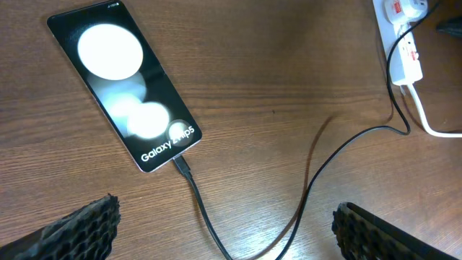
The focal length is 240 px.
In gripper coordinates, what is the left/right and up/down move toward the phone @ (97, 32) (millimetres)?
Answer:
Left: 127 millimetres / up: 58 millimetres
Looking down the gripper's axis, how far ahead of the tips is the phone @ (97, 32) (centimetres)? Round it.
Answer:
17 centimetres
